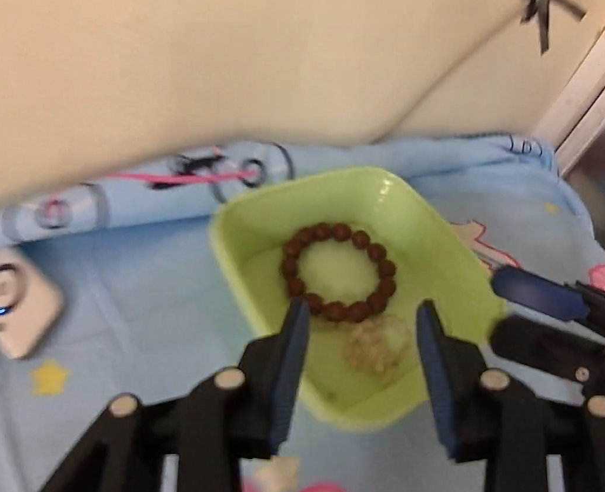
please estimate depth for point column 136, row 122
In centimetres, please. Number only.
23.2

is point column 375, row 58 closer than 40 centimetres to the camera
yes

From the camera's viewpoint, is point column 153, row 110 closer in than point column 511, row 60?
yes

